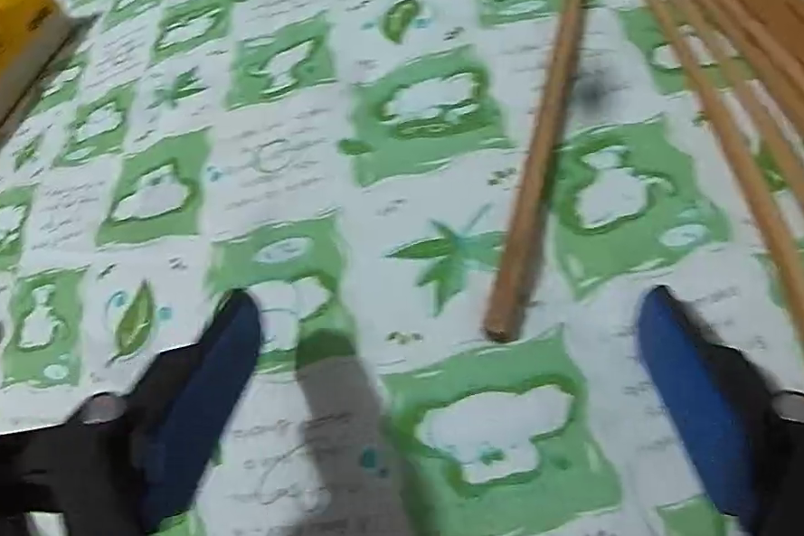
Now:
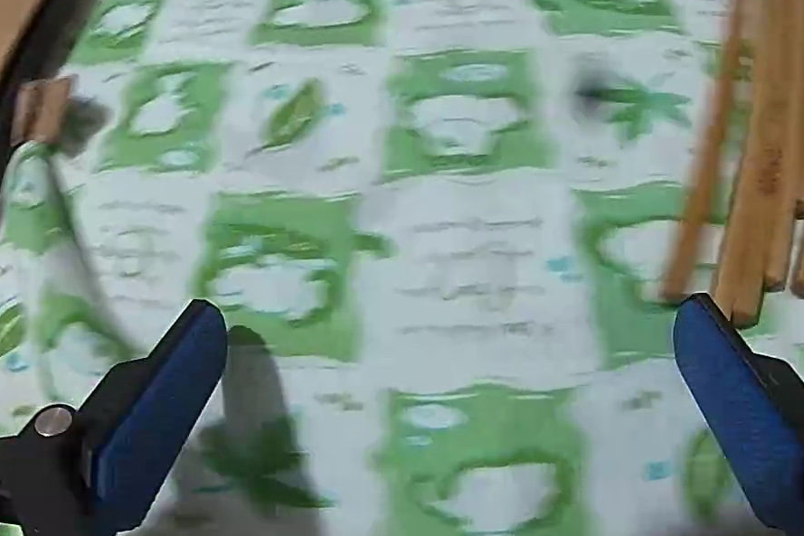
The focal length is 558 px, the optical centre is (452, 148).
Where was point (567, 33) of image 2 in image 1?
[374, 181]
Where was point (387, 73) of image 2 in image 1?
[206, 265]
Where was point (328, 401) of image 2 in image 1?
out of view
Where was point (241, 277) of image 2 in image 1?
hidden
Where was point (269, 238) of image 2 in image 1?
hidden
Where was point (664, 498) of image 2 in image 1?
out of view
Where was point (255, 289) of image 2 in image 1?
hidden
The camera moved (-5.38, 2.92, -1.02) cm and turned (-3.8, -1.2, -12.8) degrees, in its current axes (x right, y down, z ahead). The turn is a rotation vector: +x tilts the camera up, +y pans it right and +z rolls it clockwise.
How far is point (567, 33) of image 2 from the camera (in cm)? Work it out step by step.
Same point in image 1: (374, 181)
Lens distortion: small
With the camera's turn undone = (374, 181) rotated by (3.8, 1.2, 12.8) degrees = (385, 127)
Parallax in x = 385 - 567 = -182 px
Pixels from centre = 385 - 452 = -67 px
Depth = (focal length · move right - pixels from centre · move ahead) / parallax = (558 · (-5.38) - (-67) · (-1.02)) / (-182) = (-3002.04 - 68.34) / (-182) = -3070.38 / (-182) = 16.9 cm
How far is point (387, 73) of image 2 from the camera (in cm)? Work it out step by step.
Same point in image 1: (206, 265)
Lens distortion: too large to triangulate
Depth by eye ≈ 16.1 cm
